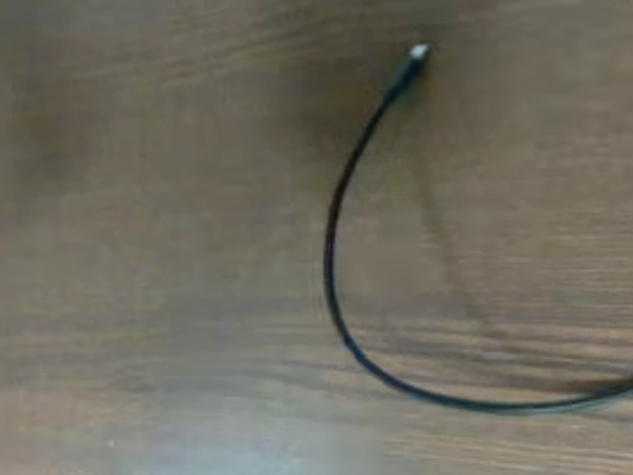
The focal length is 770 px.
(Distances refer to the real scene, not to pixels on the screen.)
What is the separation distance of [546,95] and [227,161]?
18.2 cm

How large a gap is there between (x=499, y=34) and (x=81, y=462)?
13.68 inches

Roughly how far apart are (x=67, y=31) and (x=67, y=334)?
0.19 meters

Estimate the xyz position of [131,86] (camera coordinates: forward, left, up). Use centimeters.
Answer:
(47.8, 10.6, 8.9)

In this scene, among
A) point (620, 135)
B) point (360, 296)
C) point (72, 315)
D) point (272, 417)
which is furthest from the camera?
point (72, 315)

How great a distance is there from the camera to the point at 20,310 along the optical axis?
53.0 cm

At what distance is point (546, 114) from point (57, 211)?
32.5cm

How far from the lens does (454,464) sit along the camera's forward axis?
1.086 feet

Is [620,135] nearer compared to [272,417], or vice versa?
[620,135]

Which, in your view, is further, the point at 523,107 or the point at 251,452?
the point at 251,452

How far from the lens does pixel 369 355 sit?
362 millimetres

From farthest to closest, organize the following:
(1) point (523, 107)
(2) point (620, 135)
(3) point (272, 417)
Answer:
(3) point (272, 417) → (1) point (523, 107) → (2) point (620, 135)

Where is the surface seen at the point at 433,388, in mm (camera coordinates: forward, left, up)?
(340, -53, -68)

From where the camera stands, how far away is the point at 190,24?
45.0 centimetres

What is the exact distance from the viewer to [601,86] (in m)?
0.30

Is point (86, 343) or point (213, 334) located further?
point (86, 343)

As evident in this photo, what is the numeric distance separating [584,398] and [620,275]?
5.1 cm

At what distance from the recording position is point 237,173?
421 mm

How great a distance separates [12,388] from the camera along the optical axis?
1.734 ft

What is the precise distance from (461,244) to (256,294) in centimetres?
12.2

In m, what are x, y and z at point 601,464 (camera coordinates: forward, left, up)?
(0.291, -0.114, -0.091)

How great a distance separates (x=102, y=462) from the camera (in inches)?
18.59

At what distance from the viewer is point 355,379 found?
366 millimetres
